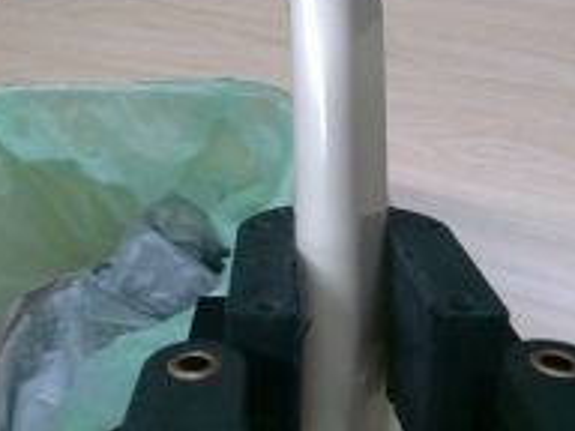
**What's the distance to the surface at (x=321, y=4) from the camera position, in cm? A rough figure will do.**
9 centimeters.

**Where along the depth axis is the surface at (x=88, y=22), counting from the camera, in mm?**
522 millimeters.

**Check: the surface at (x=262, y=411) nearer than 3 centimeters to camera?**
No.

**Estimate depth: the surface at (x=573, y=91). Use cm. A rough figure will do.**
35 centimeters.

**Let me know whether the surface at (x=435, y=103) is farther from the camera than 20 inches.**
No.

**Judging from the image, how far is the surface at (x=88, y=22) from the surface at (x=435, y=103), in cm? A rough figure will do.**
30 centimeters.

